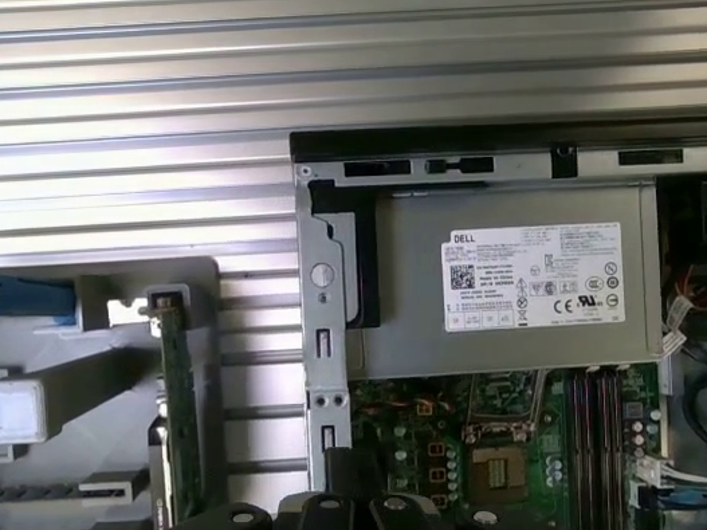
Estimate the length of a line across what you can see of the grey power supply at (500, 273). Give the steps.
True size ≈ 7.6 cm
Endpoints: (495, 190), (506, 369)
Size in pixels = √((506 - 495)² + (369 - 190)²) = 179 px
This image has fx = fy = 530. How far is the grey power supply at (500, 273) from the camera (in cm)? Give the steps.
Depth = focal length · true size / size in pixels = 530 · 7.6 / 179 = 22.5 cm
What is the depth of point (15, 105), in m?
0.376
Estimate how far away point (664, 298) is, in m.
0.339
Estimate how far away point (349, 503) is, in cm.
11.5
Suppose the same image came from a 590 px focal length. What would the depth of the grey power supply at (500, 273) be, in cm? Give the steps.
Depth = focal length · true size / size in pixels = 590 · 7.6 / 179 = 25.1 cm
